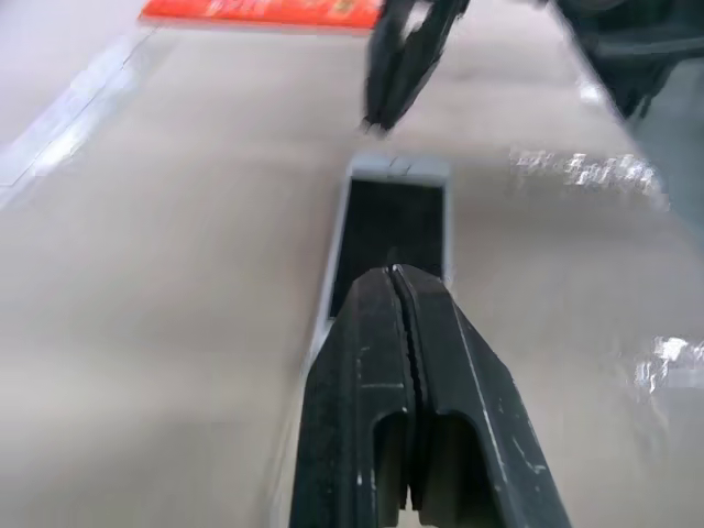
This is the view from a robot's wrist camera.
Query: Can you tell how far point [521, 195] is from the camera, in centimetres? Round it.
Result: Point [521, 195] sits about 24 centimetres away.
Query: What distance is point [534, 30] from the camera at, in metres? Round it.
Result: The depth is 0.41 metres.
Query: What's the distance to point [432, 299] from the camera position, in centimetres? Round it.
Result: Point [432, 299] sits about 7 centimetres away.
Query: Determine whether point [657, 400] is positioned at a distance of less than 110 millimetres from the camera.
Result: Nope
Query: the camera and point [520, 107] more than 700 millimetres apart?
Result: Nope
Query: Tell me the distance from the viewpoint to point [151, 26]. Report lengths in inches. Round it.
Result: Roughly 15 inches.
